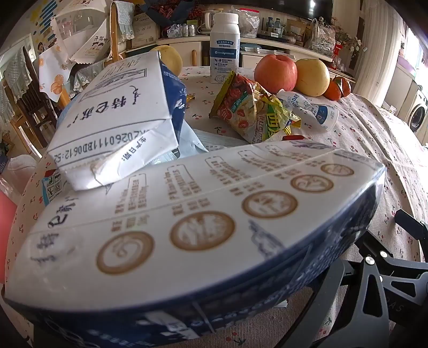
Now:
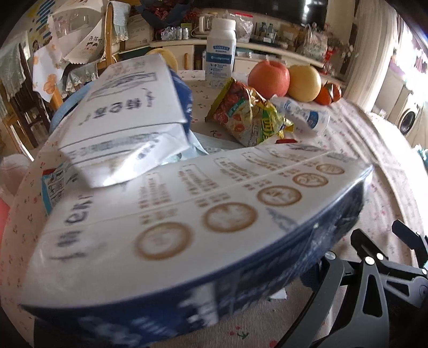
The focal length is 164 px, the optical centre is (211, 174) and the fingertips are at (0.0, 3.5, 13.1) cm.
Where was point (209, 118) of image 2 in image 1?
[213, 114]
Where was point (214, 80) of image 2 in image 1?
[219, 76]
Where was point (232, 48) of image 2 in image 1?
[236, 42]
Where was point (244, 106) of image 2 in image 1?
[247, 101]
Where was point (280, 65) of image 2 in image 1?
[287, 59]
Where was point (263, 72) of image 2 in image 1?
[270, 66]
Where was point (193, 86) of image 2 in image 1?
[198, 82]
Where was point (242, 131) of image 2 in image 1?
[246, 127]
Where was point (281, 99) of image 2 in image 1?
[289, 94]
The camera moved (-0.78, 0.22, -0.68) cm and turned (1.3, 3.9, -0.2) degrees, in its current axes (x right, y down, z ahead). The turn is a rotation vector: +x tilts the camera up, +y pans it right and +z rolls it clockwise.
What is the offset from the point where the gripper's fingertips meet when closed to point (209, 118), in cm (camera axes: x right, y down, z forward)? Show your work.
Same point in image 1: (213, 114)
Lens distortion: small
Corrected for the turn = (213, 114) rotated by (-1.3, -3.9, 0.2) degrees = (202, 118)
Shift in x = 202 - 209 = -7 px, too small to triangulate
Estimated depth ~ 19.4 cm
Right of the camera ~ -0.2 cm
Down from the camera ~ -6.9 cm
From the fingertips = (right, down, depth) - fingertips = (-0.2, -6.9, 19.4) - (0.0, 3.5, 13.1) = (-0.2, -10.4, 6.3) cm
Between the fingers? no
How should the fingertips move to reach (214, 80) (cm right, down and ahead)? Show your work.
Same point in image 1: (219, 76)
Lens distortion: too large to triangulate
Estimated depth ~ 26.4 cm
Right of the camera ~ 0.6 cm
Down from the camera ~ -17.0 cm
From the fingertips = (right, down, depth) - fingertips = (0.6, -17.0, 26.4) - (0.0, 3.5, 13.1) = (0.6, -20.5, 13.3) cm
Between the fingers? no
